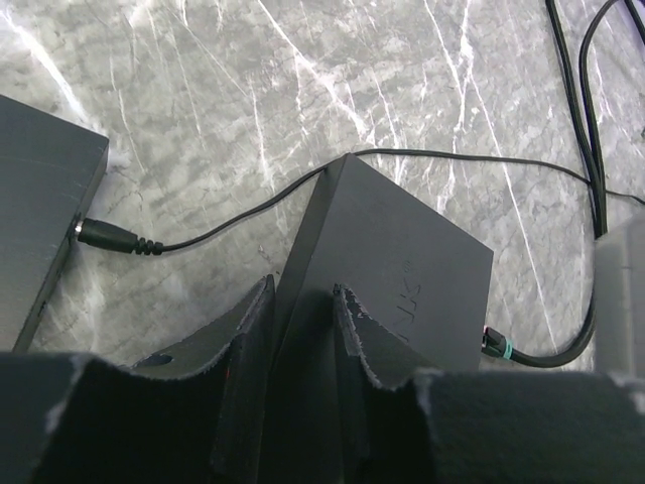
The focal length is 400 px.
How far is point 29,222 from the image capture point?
0.110 meters

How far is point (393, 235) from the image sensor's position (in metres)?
0.176

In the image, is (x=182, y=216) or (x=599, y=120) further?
(x=599, y=120)

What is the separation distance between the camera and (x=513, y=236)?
10.38 inches

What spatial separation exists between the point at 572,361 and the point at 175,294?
260 millimetres

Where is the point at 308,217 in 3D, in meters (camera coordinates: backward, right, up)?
(-0.175, -0.005, 0.012)

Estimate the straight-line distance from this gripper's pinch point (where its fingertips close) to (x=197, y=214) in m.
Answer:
0.054

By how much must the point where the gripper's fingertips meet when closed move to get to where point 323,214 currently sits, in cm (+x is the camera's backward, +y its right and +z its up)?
(-1.4, 0.7, 3.0)

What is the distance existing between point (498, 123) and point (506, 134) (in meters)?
0.010

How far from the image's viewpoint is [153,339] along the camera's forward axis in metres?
0.141

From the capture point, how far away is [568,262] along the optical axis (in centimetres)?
29.1

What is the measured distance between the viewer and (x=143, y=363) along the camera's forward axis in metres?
0.074

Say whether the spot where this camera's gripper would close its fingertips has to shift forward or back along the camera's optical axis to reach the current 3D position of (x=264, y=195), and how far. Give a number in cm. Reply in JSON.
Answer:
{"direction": "forward", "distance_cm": 2.8}

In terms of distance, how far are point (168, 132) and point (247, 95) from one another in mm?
44

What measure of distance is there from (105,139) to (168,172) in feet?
0.111

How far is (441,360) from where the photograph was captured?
0.176 meters

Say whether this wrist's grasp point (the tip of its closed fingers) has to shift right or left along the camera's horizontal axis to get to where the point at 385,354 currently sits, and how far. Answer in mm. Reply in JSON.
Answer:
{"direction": "right", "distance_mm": 19}

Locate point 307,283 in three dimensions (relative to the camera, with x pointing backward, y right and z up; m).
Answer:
(-0.148, -0.005, -0.015)

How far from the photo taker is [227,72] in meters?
0.183

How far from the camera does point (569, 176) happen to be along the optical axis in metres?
0.323

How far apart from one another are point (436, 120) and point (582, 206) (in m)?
0.164

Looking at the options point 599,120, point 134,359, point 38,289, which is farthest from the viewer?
point 599,120

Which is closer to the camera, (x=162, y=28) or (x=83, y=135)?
(x=83, y=135)

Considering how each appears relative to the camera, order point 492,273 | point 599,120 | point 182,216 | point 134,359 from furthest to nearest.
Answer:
point 599,120 > point 492,273 > point 182,216 > point 134,359

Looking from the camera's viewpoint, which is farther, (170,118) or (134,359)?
(170,118)

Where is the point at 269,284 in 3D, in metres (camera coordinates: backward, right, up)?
(-0.143, -0.019, -0.015)

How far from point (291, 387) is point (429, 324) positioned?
2.87 inches
